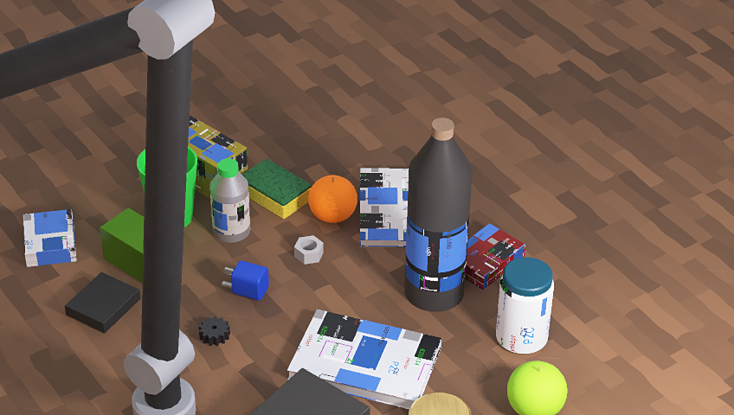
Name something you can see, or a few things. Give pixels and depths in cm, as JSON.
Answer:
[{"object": "jar", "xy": [524, 305], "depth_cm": 230.8}]

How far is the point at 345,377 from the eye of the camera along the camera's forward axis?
231.3 cm

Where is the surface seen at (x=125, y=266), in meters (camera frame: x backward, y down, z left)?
(-2.486, 0.088, 0.356)

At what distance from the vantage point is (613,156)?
8.906ft

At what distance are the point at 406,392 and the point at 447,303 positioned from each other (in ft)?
0.625

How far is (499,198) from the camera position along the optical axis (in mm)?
2634

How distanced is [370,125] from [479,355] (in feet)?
1.793

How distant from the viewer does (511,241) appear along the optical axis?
2515 mm

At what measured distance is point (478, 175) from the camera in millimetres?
2676

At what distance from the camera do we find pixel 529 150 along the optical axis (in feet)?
8.943

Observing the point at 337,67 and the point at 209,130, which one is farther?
the point at 337,67

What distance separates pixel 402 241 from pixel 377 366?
273 millimetres

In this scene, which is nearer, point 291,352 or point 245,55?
point 291,352

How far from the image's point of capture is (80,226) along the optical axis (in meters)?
2.572

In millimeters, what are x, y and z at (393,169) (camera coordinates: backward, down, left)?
(-2665, -61, -42)

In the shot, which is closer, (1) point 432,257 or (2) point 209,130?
(1) point 432,257

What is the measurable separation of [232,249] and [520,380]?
52.9cm

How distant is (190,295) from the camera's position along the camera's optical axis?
8.075 ft
